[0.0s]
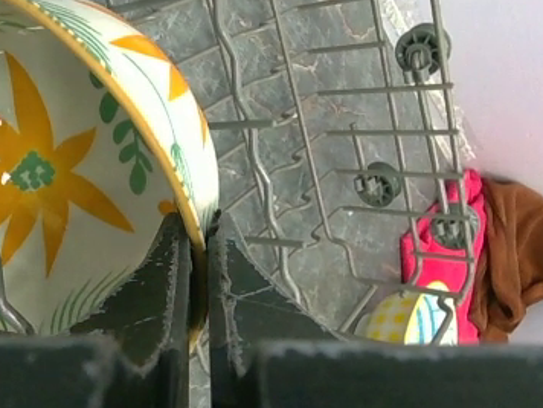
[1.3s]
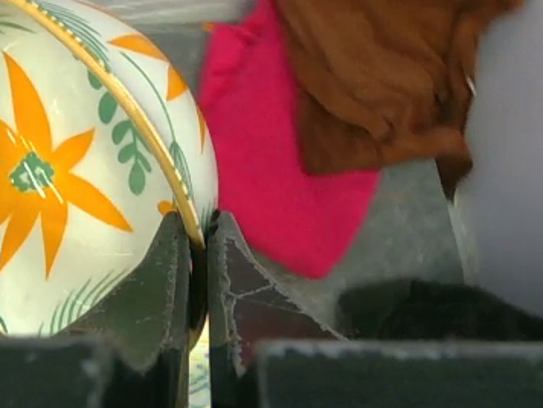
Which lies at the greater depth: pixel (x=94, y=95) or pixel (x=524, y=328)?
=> That's pixel (x=524, y=328).
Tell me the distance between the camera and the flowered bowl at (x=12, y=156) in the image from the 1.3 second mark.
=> Approximately 18.7 centimetres.
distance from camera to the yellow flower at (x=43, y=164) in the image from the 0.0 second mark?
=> The camera is 18.5 centimetres from the yellow flower at (x=43, y=164) in the image from the 0.0 second mark.
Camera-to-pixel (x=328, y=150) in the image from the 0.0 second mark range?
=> 44.3 centimetres.
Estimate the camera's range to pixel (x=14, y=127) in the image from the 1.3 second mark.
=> Around 18.3 centimetres.
